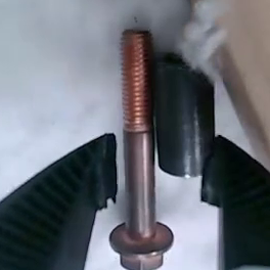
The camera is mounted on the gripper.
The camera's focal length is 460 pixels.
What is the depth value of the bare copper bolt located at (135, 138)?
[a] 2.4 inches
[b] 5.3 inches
[b] 5.3 inches
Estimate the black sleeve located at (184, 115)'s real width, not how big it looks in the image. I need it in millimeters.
17 millimeters.
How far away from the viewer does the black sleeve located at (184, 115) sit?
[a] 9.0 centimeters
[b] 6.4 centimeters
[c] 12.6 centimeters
[c] 12.6 centimeters
